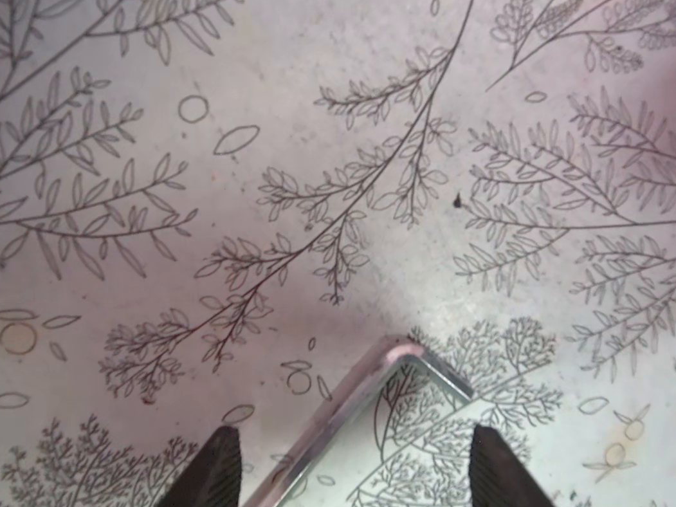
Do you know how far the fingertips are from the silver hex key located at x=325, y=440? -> 0.021 metres
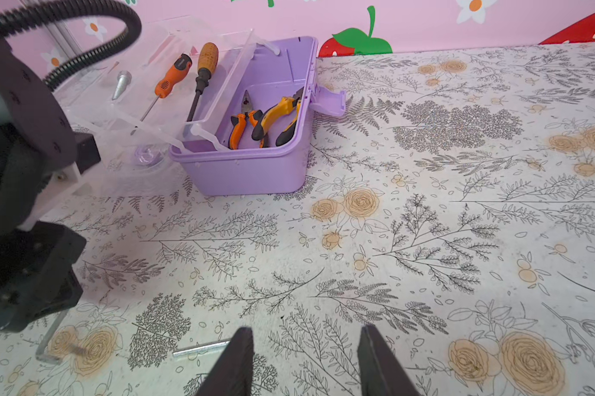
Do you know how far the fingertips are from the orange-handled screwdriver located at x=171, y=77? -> 0.423 metres
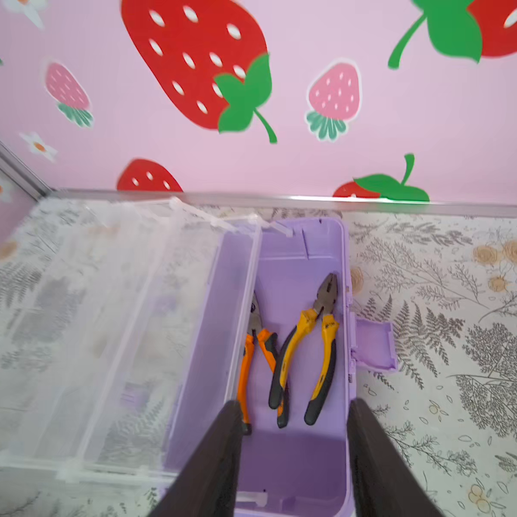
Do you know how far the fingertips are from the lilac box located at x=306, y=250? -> 0.304 metres
